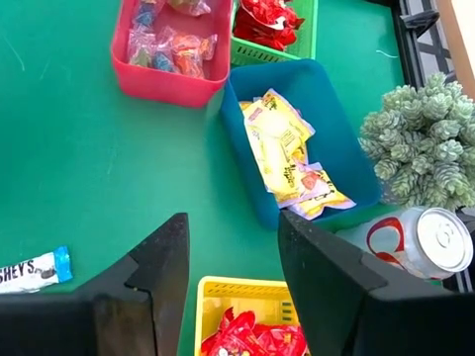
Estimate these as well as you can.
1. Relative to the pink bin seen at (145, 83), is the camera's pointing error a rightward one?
yes
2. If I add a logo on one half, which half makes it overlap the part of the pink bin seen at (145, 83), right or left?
left
